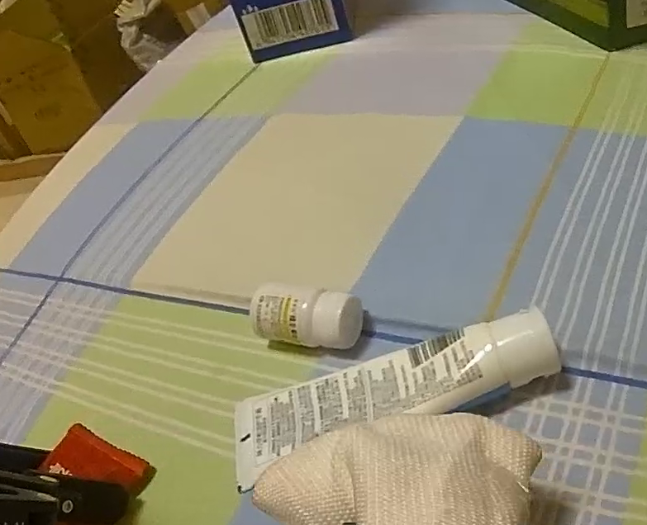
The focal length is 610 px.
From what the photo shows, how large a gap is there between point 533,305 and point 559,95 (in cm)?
18.5

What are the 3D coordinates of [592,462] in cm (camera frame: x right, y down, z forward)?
(9.9, 7.2, 20.4)

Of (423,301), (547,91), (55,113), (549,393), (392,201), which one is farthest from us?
(55,113)

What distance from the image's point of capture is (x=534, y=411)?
0.747 feet

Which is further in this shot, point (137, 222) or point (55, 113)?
point (55, 113)

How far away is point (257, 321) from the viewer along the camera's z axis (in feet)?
0.941

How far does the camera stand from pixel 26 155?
1327 millimetres

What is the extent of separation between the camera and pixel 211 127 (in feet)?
1.569

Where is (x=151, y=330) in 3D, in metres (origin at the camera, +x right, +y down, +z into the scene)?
(-0.096, 0.034, 0.334)

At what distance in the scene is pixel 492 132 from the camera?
0.366 meters

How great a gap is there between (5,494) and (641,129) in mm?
366

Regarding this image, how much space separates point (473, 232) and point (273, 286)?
0.340ft

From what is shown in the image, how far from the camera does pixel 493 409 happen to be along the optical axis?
23.5cm

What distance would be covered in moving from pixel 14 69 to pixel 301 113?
0.972 m

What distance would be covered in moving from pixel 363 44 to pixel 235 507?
39.7cm

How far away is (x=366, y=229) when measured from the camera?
33.4 centimetres

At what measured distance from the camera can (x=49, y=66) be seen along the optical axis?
1.102 metres

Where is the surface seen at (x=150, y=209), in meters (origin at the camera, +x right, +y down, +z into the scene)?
(-0.121, -0.040, 0.423)

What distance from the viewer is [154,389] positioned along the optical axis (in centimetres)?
30.2

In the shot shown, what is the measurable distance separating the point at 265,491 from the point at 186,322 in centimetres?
18.1

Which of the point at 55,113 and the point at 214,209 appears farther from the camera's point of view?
the point at 55,113

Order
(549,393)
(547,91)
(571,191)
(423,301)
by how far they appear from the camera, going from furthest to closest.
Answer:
(547,91) → (571,191) → (423,301) → (549,393)

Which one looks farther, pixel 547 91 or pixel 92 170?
pixel 92 170
